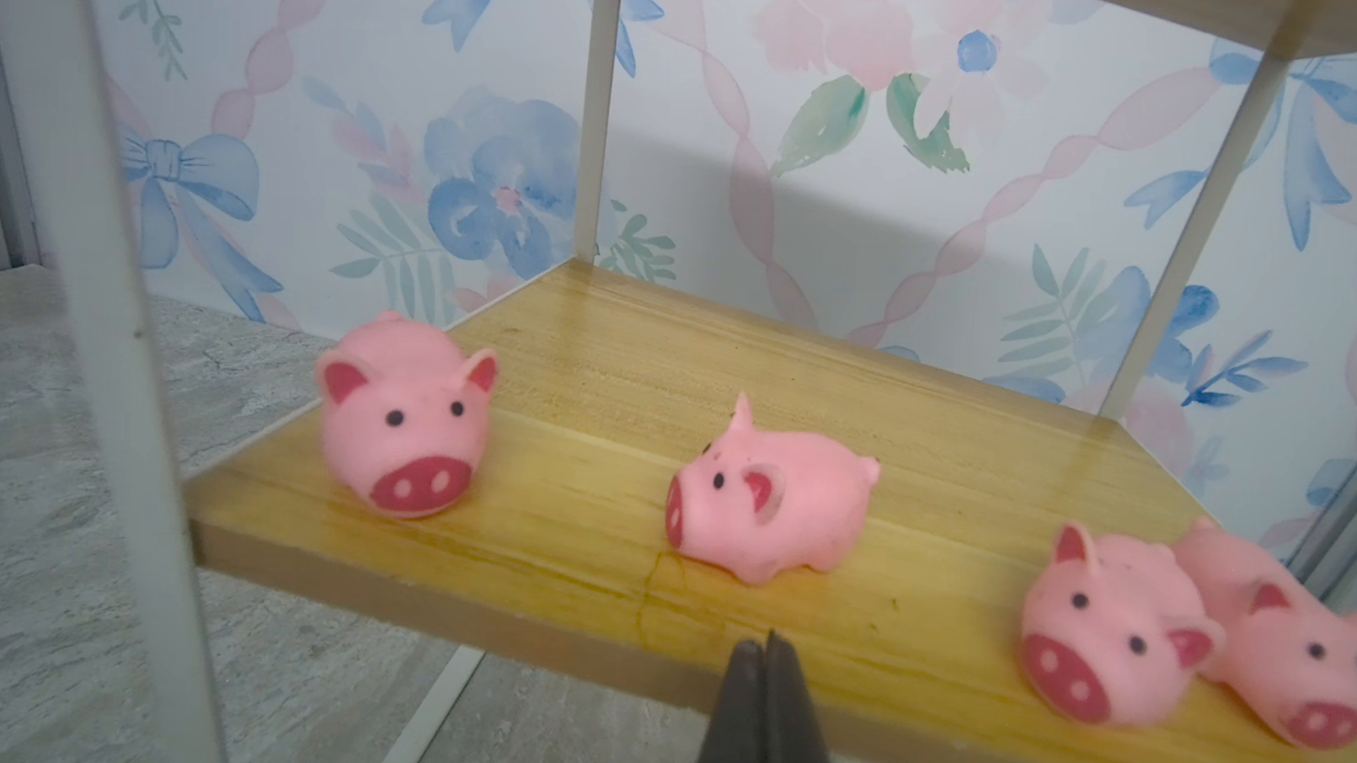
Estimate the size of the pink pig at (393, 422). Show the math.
True size ≈ 3.9 cm
Opposite edges: (363, 499), (432, 327)
Apparent size = √((432 − 363)² + (499 − 327)²) = 185 px
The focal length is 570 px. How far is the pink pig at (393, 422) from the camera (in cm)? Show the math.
Depth = focal length × true size ÷ apparent size = 570 × 3.9 ÷ 185 = 12.0 cm
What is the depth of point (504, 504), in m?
0.131
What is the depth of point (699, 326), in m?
0.253
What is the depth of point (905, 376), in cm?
26.7
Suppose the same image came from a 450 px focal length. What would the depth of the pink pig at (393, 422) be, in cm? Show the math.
Depth = focal length × true size ÷ apparent size = 450 × 3.9 ÷ 185 = 9.5 cm
